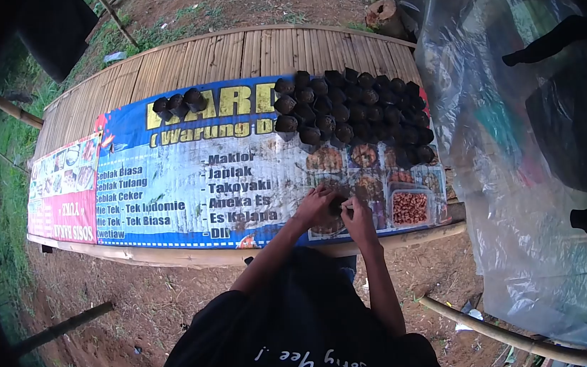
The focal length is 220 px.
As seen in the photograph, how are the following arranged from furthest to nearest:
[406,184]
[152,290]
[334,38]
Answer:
[152,290] → [334,38] → [406,184]

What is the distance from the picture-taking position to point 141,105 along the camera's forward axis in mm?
675

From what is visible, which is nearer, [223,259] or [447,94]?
[223,259]

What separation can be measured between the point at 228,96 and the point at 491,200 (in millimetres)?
1228

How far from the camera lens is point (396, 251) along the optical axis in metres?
1.42

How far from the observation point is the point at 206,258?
605 millimetres

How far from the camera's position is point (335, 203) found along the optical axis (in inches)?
23.43

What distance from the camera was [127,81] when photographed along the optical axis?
0.69m

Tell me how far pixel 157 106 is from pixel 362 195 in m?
0.75

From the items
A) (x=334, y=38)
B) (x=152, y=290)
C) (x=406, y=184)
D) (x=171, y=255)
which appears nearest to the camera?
(x=171, y=255)

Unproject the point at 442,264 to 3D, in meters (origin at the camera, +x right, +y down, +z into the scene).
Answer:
(1.226, 0.664, 1.408)

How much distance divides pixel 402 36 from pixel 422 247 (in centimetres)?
148.4

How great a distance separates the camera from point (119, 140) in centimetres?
64.7

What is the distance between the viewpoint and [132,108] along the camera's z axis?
0.67m

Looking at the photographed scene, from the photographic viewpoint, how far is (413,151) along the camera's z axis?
633 millimetres

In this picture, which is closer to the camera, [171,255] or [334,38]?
[171,255]

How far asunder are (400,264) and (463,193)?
0.76m

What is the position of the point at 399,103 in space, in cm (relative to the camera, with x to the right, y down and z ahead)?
(35.9, -28.1, 65.2)

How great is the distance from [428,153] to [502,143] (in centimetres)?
50.1

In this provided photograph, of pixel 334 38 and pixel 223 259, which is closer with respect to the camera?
pixel 223 259

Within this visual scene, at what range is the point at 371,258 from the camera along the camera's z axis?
45.2 cm

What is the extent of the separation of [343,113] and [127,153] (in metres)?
0.78

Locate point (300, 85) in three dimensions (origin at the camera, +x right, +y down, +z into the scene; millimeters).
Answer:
(17, -309, 639)
